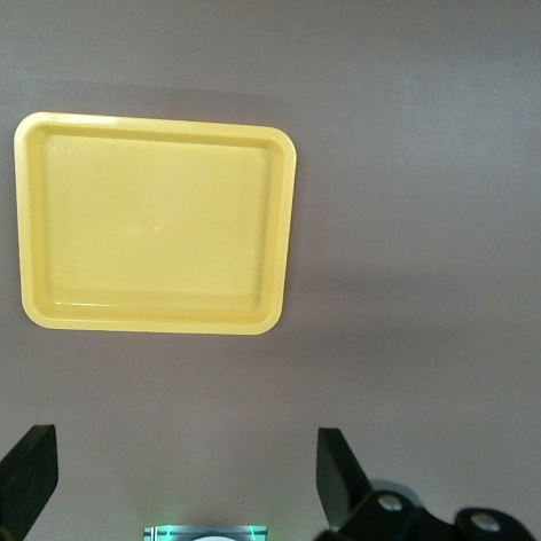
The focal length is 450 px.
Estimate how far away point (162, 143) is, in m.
0.549
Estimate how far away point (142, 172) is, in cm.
55.6
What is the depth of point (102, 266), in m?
0.582
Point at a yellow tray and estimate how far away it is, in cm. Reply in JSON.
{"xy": [154, 222], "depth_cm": 57.2}
